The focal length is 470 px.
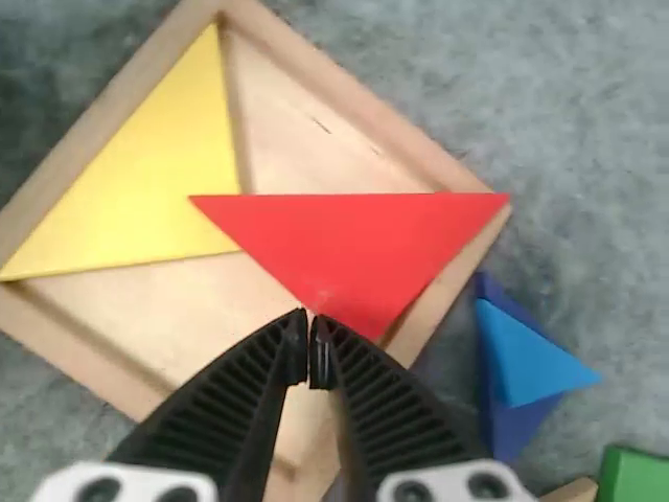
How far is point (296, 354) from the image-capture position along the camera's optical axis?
113mm

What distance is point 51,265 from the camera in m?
0.134

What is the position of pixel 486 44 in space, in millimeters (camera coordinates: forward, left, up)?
(168, -51, 74)

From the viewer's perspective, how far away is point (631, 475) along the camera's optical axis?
160mm

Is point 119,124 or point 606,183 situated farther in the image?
point 606,183

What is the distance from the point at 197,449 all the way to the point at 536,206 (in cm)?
13.7

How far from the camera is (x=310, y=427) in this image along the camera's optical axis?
0.482 ft

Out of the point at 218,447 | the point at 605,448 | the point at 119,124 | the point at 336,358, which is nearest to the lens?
the point at 218,447

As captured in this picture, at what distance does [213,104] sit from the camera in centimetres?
14.2

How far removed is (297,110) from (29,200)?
8.2 cm

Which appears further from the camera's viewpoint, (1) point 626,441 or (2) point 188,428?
(1) point 626,441

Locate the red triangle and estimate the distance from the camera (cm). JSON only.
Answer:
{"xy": [350, 246], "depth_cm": 14.7}

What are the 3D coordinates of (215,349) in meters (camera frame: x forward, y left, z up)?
(0.144, 0.039, -0.030)

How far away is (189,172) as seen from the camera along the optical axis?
141 mm

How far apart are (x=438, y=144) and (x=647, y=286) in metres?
0.093

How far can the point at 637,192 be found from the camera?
0.576 feet

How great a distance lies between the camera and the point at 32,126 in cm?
14.1

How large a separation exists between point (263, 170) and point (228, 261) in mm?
31
